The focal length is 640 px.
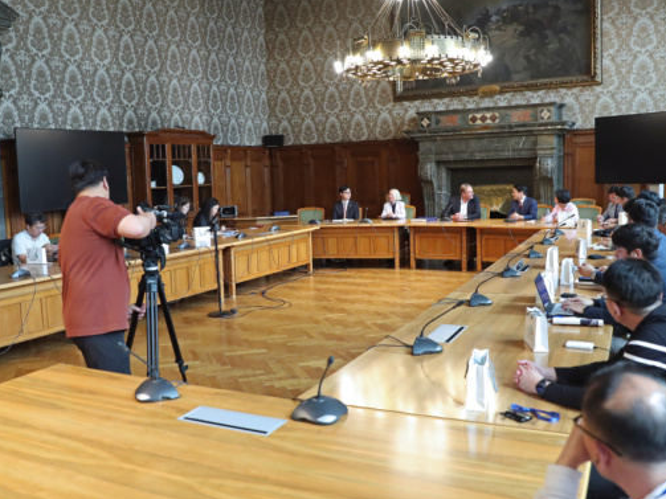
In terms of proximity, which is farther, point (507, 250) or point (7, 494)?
point (507, 250)

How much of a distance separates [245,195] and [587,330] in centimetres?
914

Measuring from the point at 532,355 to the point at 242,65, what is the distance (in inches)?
390

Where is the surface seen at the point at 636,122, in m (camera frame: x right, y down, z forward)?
(4.02, -1.69, 8.55)

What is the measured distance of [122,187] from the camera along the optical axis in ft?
27.7

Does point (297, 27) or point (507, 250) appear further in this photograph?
point (297, 27)

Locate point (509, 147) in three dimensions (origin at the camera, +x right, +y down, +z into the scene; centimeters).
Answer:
(277, -161, 1009)

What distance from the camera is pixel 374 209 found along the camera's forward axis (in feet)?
38.1

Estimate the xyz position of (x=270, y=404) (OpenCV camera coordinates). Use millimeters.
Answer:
(-195, 482, 1981)

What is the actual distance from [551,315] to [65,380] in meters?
2.31

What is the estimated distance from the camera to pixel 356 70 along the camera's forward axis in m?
7.25

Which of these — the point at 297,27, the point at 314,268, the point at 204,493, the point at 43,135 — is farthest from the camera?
the point at 297,27

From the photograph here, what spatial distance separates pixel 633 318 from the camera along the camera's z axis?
222 cm

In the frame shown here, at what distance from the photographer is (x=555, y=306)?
11.2 feet

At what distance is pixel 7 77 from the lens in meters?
7.28

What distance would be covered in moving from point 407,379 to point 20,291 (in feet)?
12.1

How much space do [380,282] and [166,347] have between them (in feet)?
11.0

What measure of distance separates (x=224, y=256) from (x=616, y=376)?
629 cm

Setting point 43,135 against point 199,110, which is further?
point 199,110

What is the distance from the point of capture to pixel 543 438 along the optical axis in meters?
1.68

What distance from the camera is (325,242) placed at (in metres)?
9.20

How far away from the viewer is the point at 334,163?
11837 mm

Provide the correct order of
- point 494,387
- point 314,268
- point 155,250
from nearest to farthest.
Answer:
1. point 494,387
2. point 155,250
3. point 314,268
